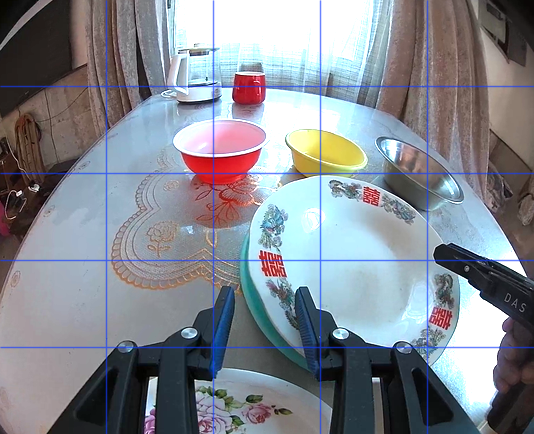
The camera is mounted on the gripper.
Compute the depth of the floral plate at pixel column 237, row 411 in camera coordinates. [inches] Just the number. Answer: 3.6
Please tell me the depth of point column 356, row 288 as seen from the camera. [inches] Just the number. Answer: 6.5
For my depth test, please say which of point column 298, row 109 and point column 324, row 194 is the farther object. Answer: point column 298, row 109
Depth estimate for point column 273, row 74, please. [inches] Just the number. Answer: 34.8
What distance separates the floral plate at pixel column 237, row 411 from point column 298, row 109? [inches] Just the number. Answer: 23.9
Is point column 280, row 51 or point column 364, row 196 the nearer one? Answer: point column 364, row 196
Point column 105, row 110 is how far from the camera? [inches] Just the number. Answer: 31.8
